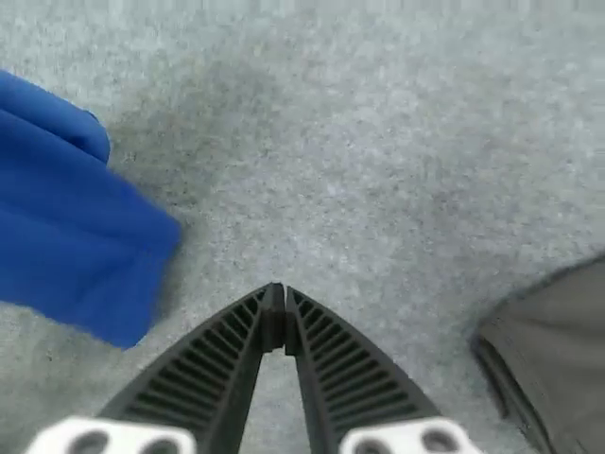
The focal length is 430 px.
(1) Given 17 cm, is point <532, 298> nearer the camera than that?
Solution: no
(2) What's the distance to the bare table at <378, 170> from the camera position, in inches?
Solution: It's 13.2 in away.
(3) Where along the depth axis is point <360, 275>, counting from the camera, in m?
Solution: Somewhere near 0.321 m.
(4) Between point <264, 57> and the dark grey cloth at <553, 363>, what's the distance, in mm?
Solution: 314 mm or so.
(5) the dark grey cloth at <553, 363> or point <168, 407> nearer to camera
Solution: Point <168, 407>, it seems.
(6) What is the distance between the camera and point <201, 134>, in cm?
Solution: It's 33.4 cm away.
